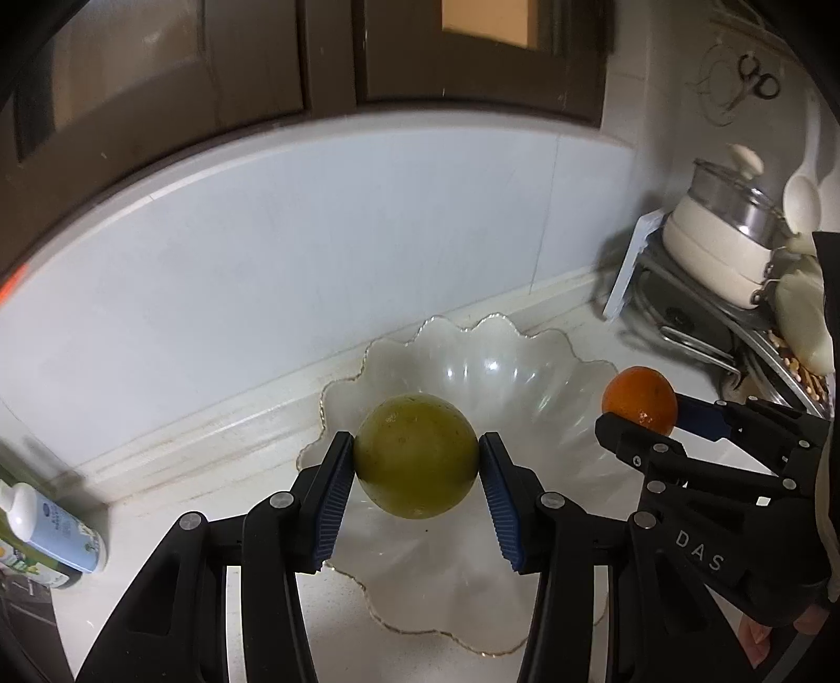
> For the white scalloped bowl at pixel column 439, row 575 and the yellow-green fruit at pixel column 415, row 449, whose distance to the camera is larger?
The white scalloped bowl.
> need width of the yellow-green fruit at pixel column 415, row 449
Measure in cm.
4 cm.
